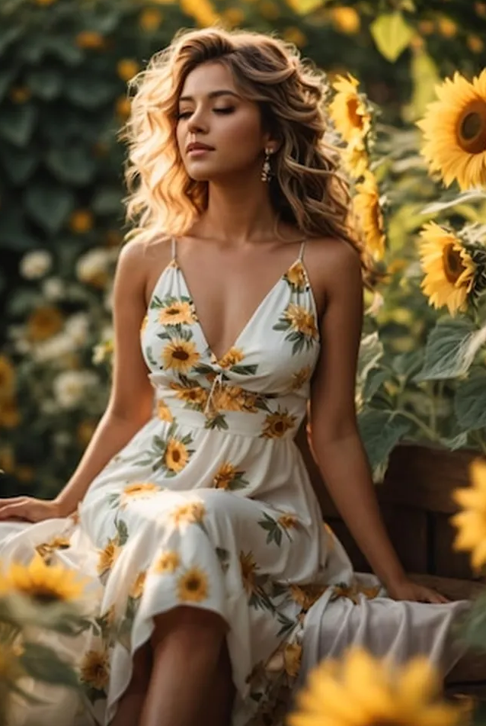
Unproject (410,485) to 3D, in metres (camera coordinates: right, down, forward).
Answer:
(0.32, 0.23, 2.77)

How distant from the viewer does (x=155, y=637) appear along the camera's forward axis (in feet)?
7.10

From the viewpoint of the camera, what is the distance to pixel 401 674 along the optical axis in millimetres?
1454

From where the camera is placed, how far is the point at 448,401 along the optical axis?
3.29 metres

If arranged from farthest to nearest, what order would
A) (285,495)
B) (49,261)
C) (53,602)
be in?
(49,261) → (285,495) → (53,602)

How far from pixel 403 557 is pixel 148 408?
0.57 meters

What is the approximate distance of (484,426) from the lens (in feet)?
8.23

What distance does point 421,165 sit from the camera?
3.24 m

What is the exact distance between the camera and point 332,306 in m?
2.64

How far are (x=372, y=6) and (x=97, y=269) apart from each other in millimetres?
1390

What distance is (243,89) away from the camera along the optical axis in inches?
104

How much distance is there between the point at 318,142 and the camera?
2.81 metres

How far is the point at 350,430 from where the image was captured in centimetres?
261

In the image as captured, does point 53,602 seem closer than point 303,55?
Yes

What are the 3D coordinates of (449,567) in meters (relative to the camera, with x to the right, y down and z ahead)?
(0.39, 0.39, 2.76)

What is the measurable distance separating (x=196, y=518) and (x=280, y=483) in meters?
0.37

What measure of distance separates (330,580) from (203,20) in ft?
10.3

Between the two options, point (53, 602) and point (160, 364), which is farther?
point (160, 364)

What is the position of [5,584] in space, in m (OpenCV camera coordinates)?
(-0.28, 0.26, 1.71)

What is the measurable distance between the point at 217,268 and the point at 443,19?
1254 mm

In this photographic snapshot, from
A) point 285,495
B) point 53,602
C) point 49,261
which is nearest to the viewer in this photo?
point 53,602

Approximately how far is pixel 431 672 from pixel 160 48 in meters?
3.90
